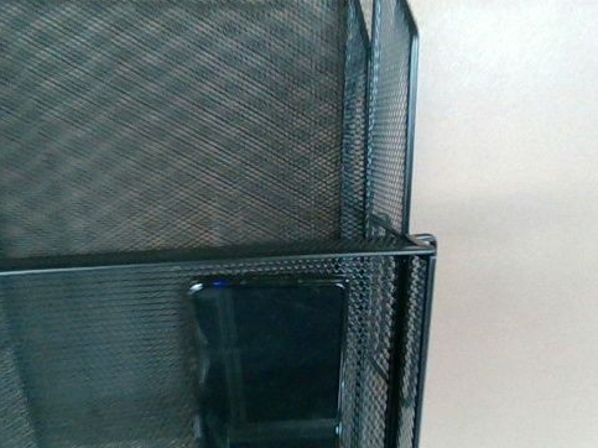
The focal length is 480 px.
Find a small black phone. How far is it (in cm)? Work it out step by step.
Position in the image: (270, 336)
Edge pixels: (199, 417), (338, 417)
Apparent size = 338 − 199 = 139 px
True size ≈ 6.8 cm
Depth = focal length × true size ÷ apparent size = 480 × 6.8 ÷ 139 = 23.5 cm
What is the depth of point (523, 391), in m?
0.42
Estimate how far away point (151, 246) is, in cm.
33.3
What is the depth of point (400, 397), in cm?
24.5
